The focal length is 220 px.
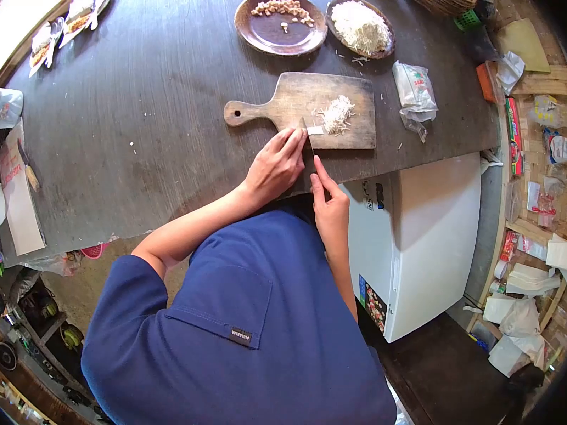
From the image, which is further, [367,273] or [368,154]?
[367,273]

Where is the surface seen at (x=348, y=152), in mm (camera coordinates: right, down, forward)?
(144, -128, 448)

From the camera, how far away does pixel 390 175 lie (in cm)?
64.1

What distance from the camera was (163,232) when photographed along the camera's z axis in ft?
1.15

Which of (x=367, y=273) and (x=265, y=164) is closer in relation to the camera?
(x=265, y=164)

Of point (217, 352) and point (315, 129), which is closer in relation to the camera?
point (217, 352)

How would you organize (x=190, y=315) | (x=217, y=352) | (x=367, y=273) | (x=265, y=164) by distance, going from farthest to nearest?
1. (x=367, y=273)
2. (x=265, y=164)
3. (x=190, y=315)
4. (x=217, y=352)

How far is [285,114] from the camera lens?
1.303 feet

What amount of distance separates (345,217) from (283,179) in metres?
0.13

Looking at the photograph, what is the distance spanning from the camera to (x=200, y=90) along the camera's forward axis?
1.195 feet

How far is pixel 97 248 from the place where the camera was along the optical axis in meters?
1.12

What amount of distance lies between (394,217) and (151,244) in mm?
693

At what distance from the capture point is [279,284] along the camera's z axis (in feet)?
0.90

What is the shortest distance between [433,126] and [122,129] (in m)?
0.78

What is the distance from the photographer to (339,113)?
0.40m

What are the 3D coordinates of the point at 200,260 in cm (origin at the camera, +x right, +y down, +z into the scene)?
(-13.5, 8.1, 33.4)

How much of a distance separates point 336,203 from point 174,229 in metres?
0.29

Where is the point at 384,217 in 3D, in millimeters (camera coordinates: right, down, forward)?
(367, 19, 727)

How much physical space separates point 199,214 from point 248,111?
0.21m

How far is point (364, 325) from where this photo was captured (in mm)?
1013

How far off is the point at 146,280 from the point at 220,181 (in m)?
0.24

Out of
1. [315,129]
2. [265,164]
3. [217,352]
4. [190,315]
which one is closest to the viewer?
[217,352]

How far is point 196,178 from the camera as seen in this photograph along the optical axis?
16.25 inches
